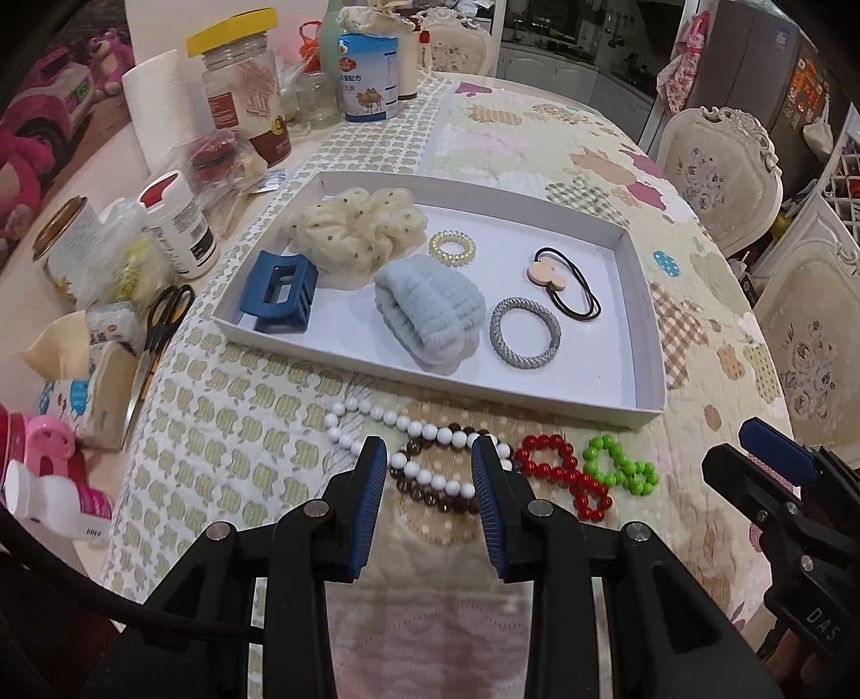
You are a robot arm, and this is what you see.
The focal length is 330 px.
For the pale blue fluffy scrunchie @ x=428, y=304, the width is 0.06 m.
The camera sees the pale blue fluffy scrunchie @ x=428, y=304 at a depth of 0.20 m.
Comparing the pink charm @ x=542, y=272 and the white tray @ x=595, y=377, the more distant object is the pink charm.
